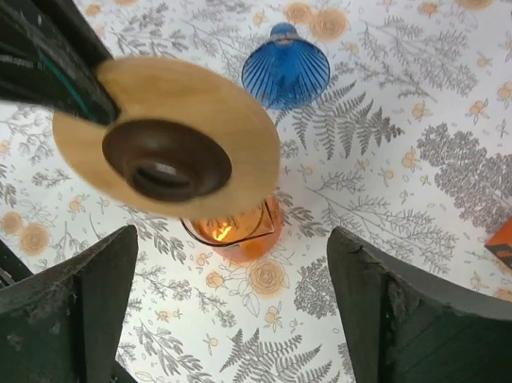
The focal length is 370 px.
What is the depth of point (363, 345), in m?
0.11
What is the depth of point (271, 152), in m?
0.18
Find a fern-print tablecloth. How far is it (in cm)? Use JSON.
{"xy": [426, 153], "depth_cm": 40.6}
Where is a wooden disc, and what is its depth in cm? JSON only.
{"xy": [210, 114], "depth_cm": 16.6}
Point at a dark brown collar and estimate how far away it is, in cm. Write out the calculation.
Position in the image: (192, 144)
Endpoints: (104, 138), (226, 183)
Apparent size = √((226 − 104)² + (183 − 138)²) = 130 px
Physical size ≈ 6.6 cm
Depth = focal length × physical size / apparent size = 370 × 6.6 / 130 = 18.8 cm
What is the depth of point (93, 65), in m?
0.16
